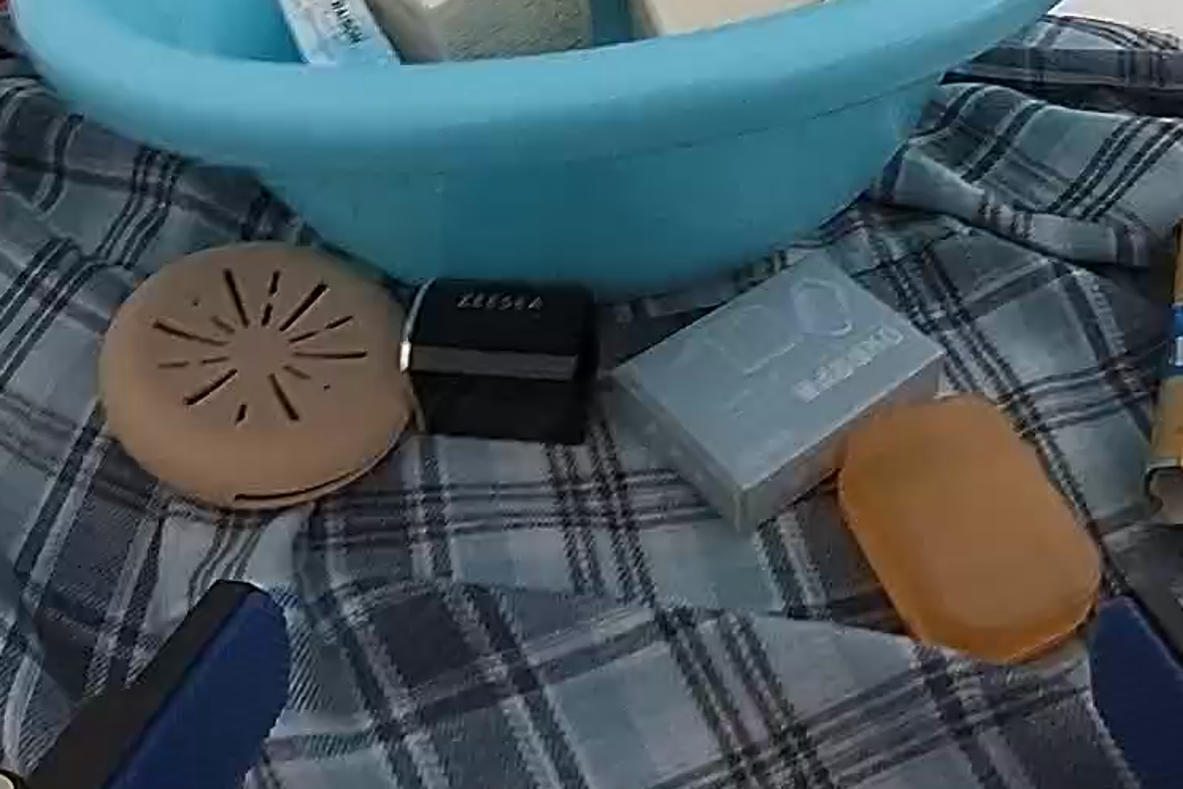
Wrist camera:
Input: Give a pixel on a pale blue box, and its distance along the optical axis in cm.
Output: column 777, row 381, 21 cm
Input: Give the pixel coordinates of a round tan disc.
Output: column 258, row 373
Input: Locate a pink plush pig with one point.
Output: pink plush pig not found
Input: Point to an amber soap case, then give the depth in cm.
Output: column 967, row 532, 18 cm
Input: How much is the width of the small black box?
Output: 4 cm
